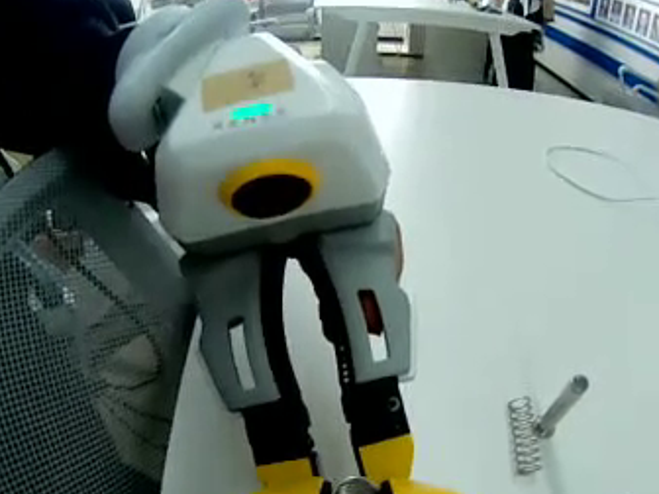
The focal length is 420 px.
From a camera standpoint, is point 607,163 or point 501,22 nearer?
point 607,163

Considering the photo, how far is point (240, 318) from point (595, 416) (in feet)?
0.817

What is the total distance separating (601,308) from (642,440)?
129 millimetres

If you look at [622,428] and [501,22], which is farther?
[501,22]

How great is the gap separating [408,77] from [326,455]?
3346 mm

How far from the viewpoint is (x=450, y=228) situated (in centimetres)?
38.9

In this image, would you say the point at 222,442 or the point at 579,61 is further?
the point at 579,61

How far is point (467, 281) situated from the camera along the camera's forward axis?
33.3cm

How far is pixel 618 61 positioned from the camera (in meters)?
2.468

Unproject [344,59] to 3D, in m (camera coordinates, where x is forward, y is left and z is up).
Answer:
(2.539, -0.080, 1.244)

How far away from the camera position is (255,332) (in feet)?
0.480

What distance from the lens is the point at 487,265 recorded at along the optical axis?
0.347 m

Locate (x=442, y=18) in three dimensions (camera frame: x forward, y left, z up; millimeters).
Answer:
(1852, -555, 1199)

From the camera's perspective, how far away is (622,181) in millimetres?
479

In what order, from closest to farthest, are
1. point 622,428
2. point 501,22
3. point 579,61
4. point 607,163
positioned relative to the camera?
point 622,428, point 607,163, point 501,22, point 579,61

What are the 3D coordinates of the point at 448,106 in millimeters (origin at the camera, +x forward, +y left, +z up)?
(647, -195, 239)

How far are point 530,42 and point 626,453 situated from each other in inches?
105.59

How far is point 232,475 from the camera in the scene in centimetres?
21.4

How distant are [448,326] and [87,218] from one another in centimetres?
27.4

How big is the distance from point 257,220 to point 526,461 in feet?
0.701

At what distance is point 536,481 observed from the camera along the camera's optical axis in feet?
0.652

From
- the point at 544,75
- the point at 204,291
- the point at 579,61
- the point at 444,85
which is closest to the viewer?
the point at 204,291

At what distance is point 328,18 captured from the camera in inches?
94.02
